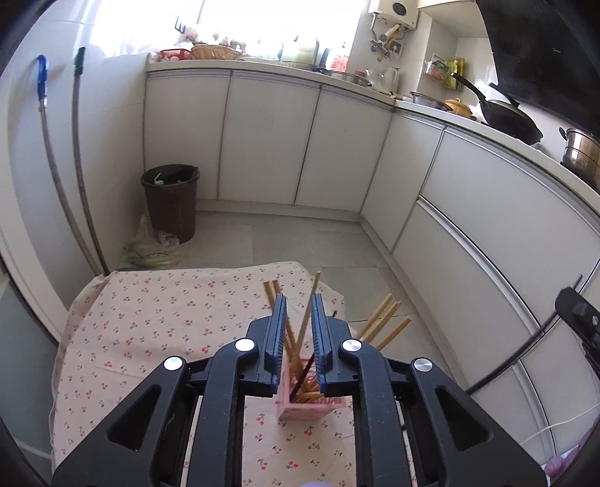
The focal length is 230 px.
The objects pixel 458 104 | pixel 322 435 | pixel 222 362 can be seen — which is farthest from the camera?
pixel 458 104

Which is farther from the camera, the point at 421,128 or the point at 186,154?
the point at 186,154

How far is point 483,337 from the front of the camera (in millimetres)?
509

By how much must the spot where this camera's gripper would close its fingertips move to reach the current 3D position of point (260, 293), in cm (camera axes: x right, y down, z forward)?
(-8.2, 6.9, 34.9)

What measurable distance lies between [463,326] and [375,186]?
84.2 centimetres

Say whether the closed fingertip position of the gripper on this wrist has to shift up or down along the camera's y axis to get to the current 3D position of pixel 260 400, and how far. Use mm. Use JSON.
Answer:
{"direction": "down", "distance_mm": 212}

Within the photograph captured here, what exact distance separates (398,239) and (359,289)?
11.80 inches

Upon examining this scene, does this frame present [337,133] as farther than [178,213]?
Yes

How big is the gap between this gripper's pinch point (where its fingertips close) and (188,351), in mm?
313

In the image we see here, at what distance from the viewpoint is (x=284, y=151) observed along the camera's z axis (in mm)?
1036

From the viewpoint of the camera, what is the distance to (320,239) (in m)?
1.186

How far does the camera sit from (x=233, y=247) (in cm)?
99.6

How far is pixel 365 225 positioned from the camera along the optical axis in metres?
1.311

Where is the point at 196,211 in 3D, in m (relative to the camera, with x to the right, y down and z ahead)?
(-0.552, -0.176, 1.148)

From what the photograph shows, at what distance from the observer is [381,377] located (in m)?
0.062

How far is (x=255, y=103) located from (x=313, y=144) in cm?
33.9

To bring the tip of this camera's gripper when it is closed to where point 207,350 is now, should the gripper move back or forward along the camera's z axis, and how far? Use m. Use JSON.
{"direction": "forward", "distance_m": 0.214}

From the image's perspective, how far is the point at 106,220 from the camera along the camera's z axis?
0.619 m

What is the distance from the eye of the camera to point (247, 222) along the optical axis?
117.6 centimetres

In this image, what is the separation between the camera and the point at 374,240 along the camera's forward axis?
124.0 cm

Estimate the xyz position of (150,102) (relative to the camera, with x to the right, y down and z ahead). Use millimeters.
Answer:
(-669, -637, 726)

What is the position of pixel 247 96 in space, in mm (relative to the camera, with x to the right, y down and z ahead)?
(-226, -640, 834)

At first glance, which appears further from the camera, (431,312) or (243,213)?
(243,213)

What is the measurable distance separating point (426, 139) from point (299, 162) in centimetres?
60.8

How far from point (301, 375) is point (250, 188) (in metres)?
1.000

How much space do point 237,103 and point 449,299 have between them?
3.774 ft

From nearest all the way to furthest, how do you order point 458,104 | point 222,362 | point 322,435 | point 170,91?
point 222,362, point 322,435, point 170,91, point 458,104
